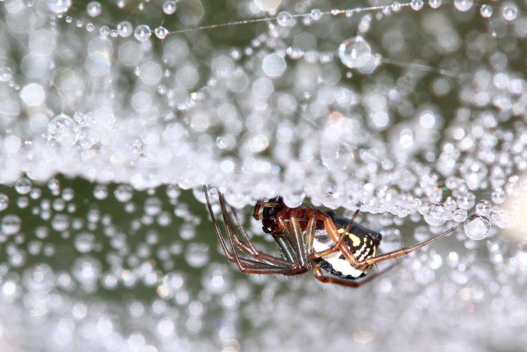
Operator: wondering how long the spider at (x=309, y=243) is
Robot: 0.012 metres.
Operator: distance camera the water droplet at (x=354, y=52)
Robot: 0.026 metres.
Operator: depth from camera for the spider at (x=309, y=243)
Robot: 0.024 metres.
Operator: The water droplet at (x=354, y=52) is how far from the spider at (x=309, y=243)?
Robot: 0.009 metres.
